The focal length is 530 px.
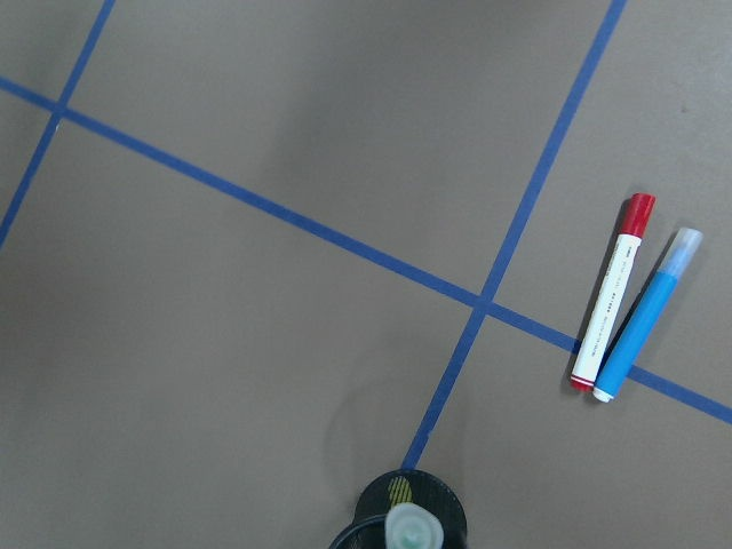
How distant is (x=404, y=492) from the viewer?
1.225 ft

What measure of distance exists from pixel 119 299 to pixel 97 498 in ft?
0.54

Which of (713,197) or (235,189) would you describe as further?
(235,189)

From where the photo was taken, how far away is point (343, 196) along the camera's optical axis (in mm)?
418

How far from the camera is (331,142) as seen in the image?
1.388 ft

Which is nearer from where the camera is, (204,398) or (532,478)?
(532,478)

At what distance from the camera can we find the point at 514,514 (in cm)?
37.9

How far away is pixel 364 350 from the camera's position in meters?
0.41

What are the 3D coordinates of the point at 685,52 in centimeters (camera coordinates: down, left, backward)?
(-16.2, -23.4, -38.4)

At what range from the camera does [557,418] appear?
380 millimetres

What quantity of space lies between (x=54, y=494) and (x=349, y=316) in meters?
0.29

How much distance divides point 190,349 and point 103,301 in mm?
89

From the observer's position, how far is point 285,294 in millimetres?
419

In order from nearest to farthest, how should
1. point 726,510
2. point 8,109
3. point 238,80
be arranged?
point 726,510, point 238,80, point 8,109

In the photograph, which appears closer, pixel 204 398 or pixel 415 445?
pixel 415 445

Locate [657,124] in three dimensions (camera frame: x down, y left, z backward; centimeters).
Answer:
(-10.8, -21.2, -38.4)

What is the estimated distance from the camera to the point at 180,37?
45.2cm

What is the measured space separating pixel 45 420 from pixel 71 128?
253 millimetres

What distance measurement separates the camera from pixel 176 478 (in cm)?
42.2

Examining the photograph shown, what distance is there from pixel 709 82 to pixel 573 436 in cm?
27.4

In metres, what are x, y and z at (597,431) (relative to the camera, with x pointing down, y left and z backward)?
(0.113, -0.164, -0.375)

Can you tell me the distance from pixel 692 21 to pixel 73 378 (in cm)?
56.1

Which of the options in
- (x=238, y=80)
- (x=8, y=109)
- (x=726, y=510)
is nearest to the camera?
(x=726, y=510)
